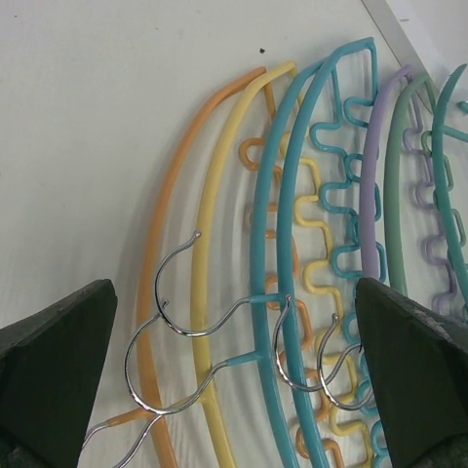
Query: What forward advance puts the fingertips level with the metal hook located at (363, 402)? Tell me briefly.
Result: Still 1 centimetre.
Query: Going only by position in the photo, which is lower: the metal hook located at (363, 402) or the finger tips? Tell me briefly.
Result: The metal hook located at (363, 402) is lower in the photo.
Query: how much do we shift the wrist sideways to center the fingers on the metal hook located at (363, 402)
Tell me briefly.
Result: Close to 8 centimetres right.
